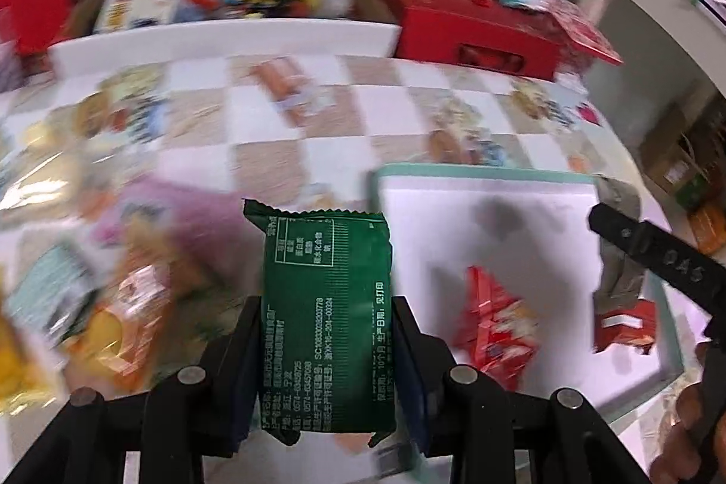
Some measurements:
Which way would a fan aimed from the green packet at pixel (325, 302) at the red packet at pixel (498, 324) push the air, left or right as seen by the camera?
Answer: right
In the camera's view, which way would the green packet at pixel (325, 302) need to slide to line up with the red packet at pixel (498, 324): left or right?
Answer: right
